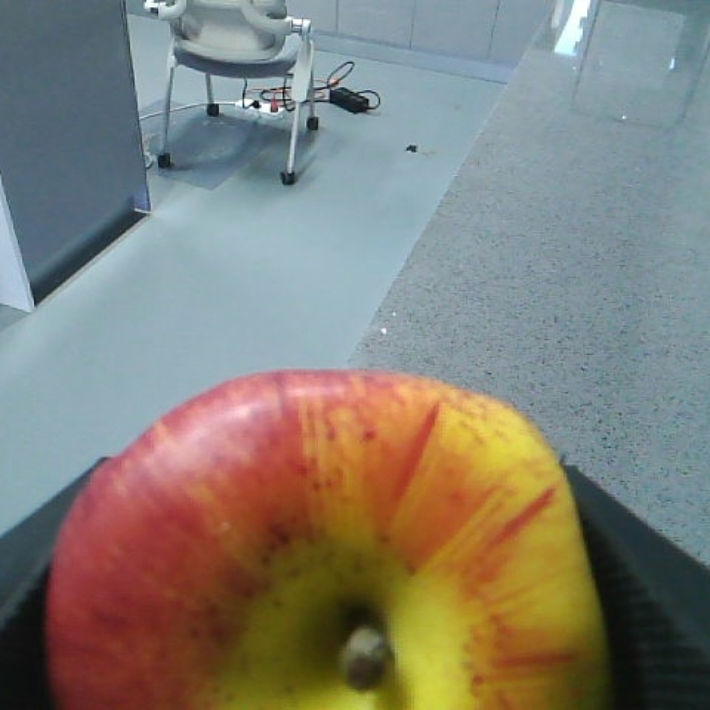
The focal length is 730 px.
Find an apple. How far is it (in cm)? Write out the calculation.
Position in the image: (321, 539)
Edges: (58, 540), (582, 540)
Apparent span = 582 - 58 = 524 px
True span ~ 6.2 cm
Depth = focal length * true span / apparent span = 730 * 6.2 / 524 = 8.6 cm
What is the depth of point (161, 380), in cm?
188.4
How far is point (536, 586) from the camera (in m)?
0.08
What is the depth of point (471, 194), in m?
1.01
